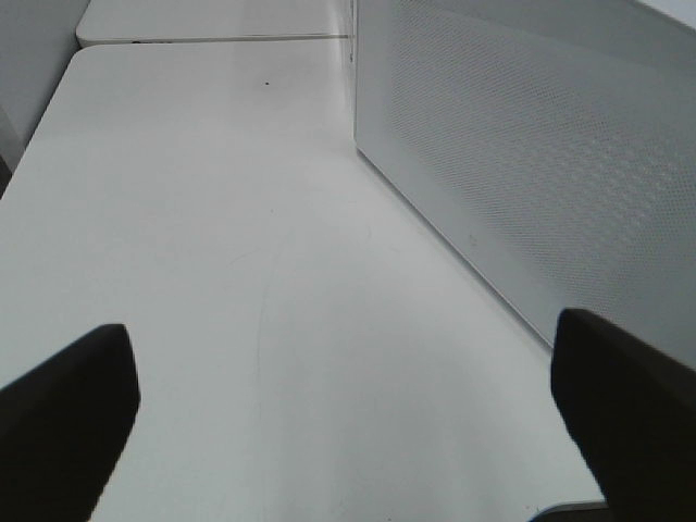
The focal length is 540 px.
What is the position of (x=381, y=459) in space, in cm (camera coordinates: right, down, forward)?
(2.2, 13.9, 33.8)

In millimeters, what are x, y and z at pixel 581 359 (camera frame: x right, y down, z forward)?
(48, 25, 110)

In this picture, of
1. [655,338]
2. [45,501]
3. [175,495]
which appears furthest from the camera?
[175,495]

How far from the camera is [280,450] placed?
0.343 m

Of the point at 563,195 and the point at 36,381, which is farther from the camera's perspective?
the point at 563,195

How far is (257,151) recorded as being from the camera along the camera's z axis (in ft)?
1.799

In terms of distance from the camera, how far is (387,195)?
1.640 ft

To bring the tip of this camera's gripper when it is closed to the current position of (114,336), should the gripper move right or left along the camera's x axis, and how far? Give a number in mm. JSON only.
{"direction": "left", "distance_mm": 48}

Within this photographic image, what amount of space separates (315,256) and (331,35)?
376mm

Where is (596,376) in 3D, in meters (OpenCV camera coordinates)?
(0.048, 0.027, 0.105)

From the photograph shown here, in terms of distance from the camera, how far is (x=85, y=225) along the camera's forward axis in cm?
48.4

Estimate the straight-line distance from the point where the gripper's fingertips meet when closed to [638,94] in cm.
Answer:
21.4

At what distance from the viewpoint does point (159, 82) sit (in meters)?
0.641

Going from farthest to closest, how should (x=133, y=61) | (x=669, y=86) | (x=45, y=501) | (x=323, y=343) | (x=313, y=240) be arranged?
(x=133, y=61), (x=313, y=240), (x=323, y=343), (x=669, y=86), (x=45, y=501)

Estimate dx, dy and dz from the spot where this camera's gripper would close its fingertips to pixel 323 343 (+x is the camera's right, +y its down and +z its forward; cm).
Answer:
(-1.6, 4.6, 27.4)

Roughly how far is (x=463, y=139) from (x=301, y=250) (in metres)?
0.163

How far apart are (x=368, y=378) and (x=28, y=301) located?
27.5 cm

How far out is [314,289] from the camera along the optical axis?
42.8 centimetres

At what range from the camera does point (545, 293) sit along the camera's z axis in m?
0.371

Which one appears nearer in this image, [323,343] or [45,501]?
[45,501]

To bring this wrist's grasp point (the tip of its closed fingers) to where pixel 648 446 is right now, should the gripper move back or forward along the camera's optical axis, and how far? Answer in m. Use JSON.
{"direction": "back", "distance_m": 0.031}

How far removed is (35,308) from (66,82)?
341 millimetres

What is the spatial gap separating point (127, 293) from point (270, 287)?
0.372 feet

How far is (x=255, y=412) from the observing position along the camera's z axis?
360 mm

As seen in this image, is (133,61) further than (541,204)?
Yes

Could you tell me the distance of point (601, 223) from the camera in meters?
0.300
